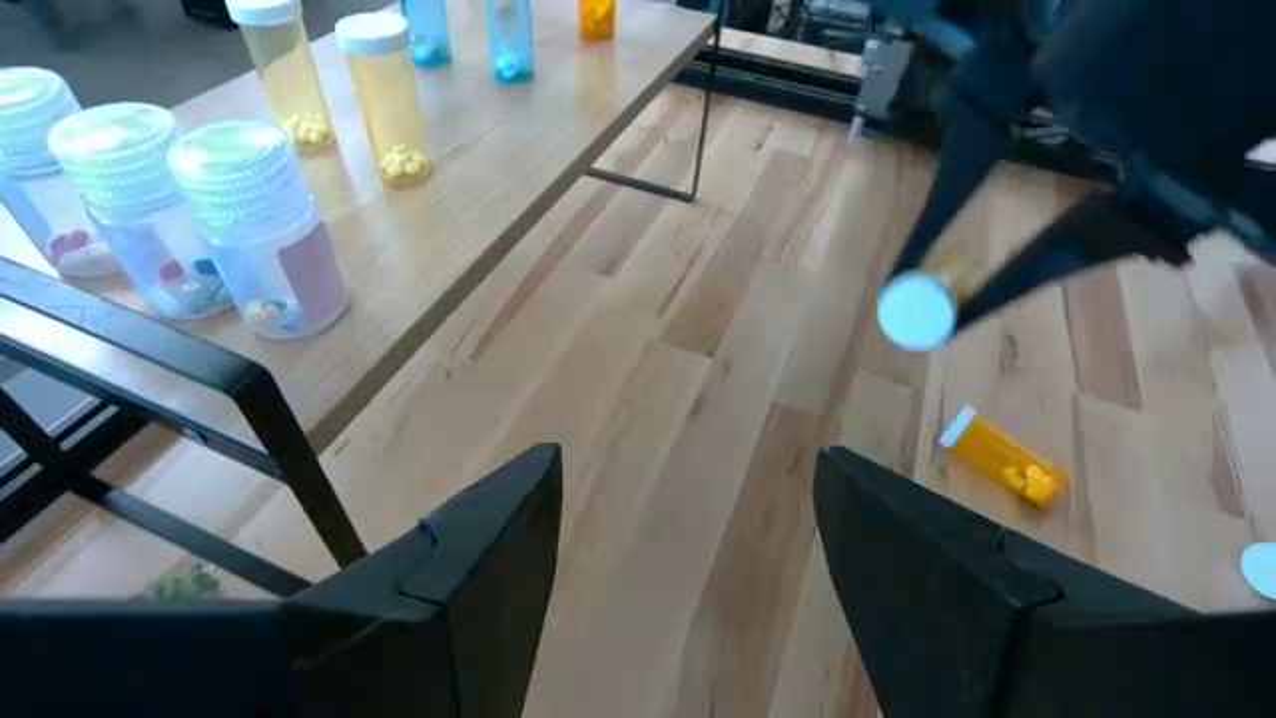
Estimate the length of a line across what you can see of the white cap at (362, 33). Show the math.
Real span ≈ 2.6 cm
Edge pixels: (335, 33), (407, 33)
Span in the image = 407 − 335 = 72 px
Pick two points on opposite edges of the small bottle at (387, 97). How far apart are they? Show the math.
Real span ≈ 2.2 cm
Edge pixels: (362, 106), (415, 89)
Span in the image = √((415 − 362)² + (106 − 89)²) = 56 px
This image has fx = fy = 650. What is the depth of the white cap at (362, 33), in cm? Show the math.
Distance from the camera = focal length × real span ÷ span in the image = 650 × 2.6 ÷ 72 = 23.5 cm
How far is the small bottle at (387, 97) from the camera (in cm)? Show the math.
Distance from the camera = focal length × real span ÷ span in the image = 650 × 2.2 ÷ 56 = 25.5 cm
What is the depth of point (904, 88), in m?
0.62
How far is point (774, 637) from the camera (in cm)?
29.6
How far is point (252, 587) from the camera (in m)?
0.30
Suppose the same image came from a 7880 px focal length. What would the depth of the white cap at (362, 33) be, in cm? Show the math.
Distance from the camera = focal length × real span ÷ span in the image = 7880 × 2.6 ÷ 72 = 284.6 cm
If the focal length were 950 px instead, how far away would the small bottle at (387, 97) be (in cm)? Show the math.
Distance from the camera = focal length × real span ÷ span in the image = 950 × 2.2 ÷ 56 = 37.3 cm
